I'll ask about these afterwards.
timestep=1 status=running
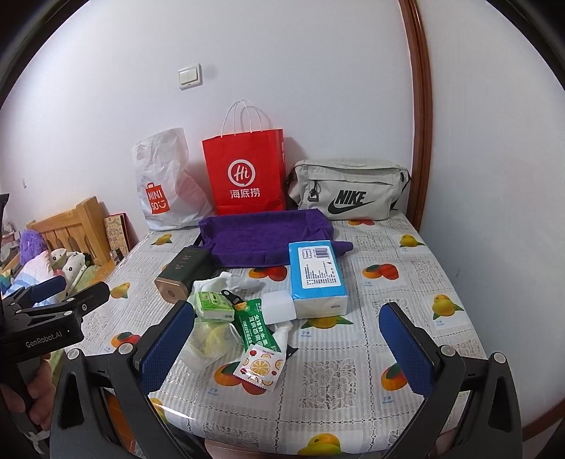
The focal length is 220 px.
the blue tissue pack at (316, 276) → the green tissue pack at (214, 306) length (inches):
6.9
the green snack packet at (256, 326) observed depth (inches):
13.1
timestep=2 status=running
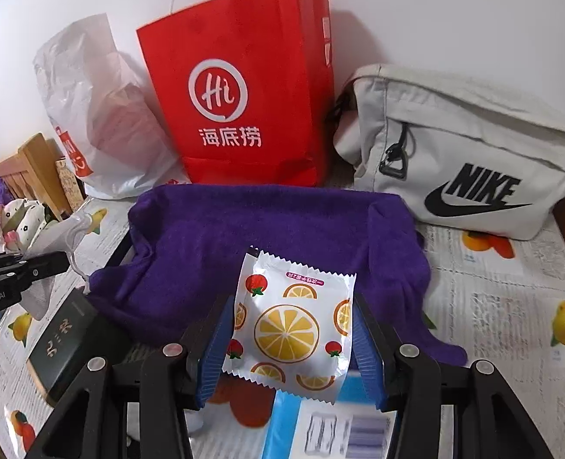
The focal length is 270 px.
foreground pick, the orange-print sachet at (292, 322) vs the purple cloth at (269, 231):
orange-print sachet
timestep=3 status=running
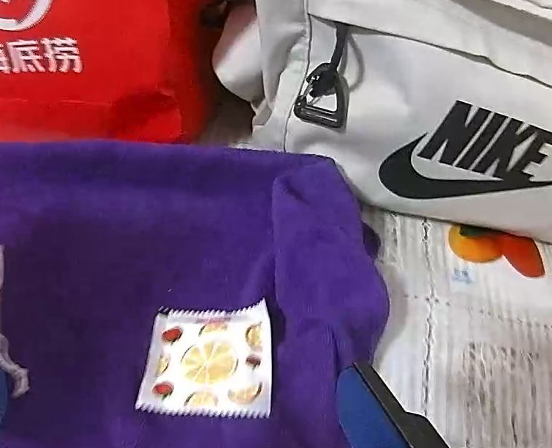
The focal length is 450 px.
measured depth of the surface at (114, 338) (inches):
8.9
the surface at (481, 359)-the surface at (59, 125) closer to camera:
surface at (481, 359)
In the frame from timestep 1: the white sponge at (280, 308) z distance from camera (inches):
12.4
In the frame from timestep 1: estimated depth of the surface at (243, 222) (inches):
25.4
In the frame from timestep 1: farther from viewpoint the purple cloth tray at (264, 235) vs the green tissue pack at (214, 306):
purple cloth tray
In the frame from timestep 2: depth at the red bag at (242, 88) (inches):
10.8
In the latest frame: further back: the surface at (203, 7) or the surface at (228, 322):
surface at (203, 7)
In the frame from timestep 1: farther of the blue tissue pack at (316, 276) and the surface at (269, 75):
surface at (269, 75)
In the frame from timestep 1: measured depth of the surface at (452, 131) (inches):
17.9
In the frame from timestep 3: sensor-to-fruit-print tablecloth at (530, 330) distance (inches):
10.3
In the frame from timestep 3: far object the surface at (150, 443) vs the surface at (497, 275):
surface at (497, 275)
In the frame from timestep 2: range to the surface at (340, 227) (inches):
12.1
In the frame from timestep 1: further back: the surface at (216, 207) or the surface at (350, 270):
surface at (216, 207)
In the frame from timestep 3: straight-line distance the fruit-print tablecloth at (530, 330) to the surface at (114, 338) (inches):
10.3
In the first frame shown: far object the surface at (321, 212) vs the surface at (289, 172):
surface at (289, 172)
